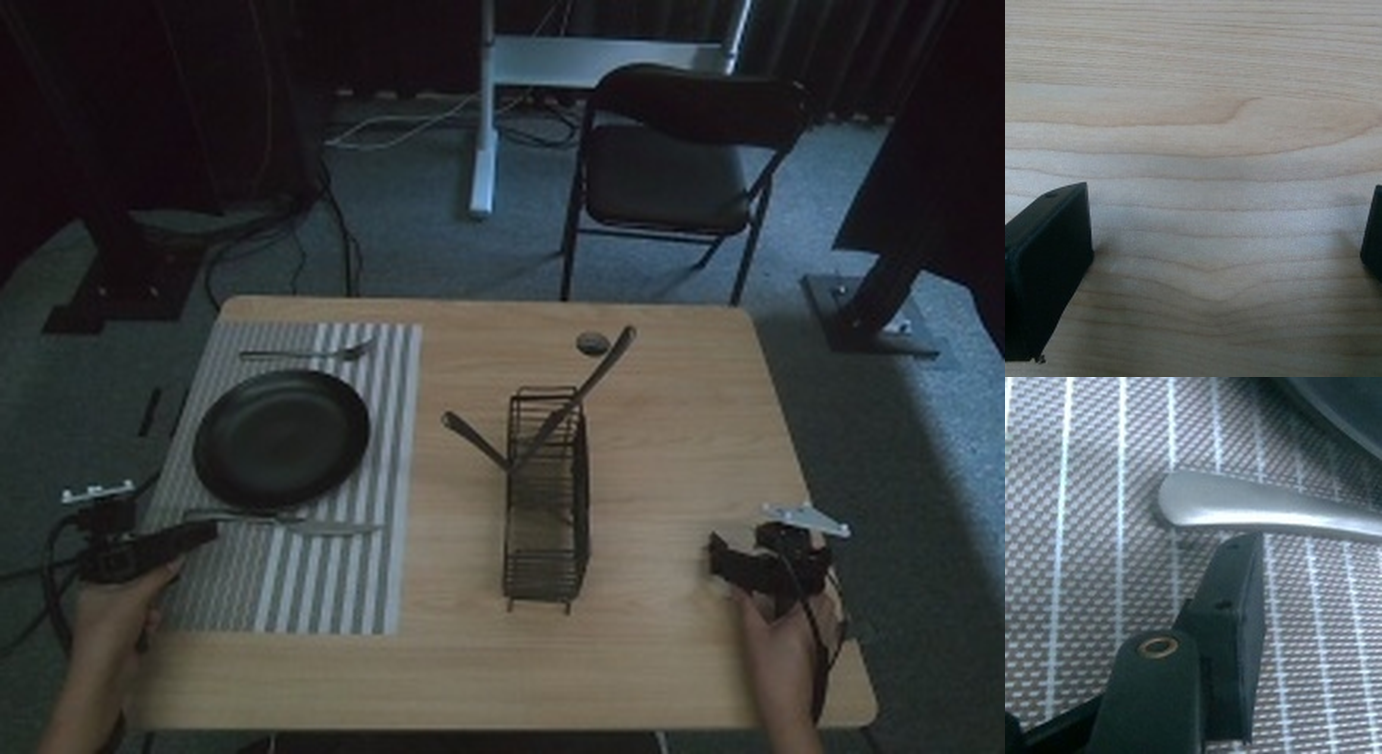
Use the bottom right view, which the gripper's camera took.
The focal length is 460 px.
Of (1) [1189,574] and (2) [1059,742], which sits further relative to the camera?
(1) [1189,574]

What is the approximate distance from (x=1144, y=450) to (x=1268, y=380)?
5.2cm

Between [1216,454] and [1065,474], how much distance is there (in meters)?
0.040

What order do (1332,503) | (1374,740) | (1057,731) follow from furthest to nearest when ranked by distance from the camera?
1. (1332,503)
2. (1374,740)
3. (1057,731)

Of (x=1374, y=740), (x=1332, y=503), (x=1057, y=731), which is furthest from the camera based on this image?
(x=1332, y=503)

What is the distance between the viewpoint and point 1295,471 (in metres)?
0.139

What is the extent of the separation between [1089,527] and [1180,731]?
0.071 m

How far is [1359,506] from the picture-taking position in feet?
0.462

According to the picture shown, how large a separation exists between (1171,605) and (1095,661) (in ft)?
0.069

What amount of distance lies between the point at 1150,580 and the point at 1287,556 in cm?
3.8

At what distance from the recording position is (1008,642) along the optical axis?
0.104m

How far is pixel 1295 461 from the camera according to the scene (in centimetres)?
14.0

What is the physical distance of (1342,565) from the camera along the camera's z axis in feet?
0.434

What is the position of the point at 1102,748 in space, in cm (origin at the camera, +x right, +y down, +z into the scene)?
(-1.0, 2.0, 5.5)

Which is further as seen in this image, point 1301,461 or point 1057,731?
point 1301,461

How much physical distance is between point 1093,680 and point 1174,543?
3.7 cm

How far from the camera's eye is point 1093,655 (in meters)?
0.108

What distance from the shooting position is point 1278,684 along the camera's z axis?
115mm

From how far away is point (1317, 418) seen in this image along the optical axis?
111 mm

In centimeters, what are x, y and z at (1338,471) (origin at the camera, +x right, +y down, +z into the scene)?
(4.7, -3.1, 14.4)

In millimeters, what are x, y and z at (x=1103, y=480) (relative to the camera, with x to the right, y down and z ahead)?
(-21, -21, 122)

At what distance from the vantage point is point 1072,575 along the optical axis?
0.112m

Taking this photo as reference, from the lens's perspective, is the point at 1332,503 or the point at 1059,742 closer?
the point at 1059,742
